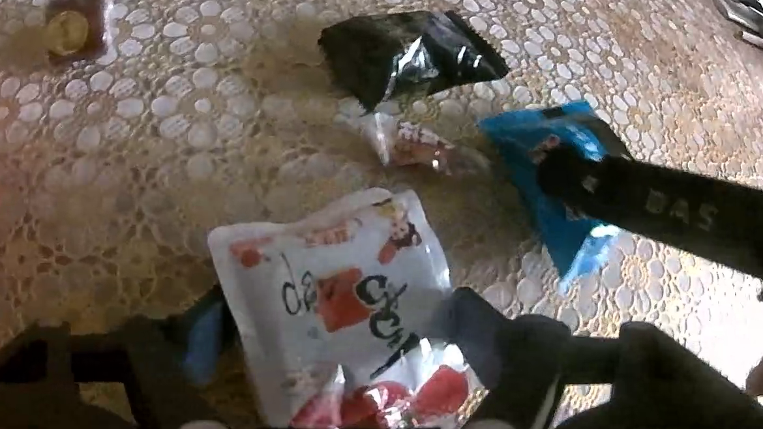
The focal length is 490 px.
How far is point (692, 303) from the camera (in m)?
0.207
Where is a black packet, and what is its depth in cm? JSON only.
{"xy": [411, 56], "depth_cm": 19.8}
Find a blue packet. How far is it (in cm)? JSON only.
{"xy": [527, 154], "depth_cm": 19.1}
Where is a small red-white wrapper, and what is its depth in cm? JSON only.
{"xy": [411, 145], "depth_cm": 19.6}
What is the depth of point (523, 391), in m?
0.072
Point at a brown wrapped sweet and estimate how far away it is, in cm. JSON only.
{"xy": [75, 26], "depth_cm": 18.1}
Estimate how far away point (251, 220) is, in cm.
18.3
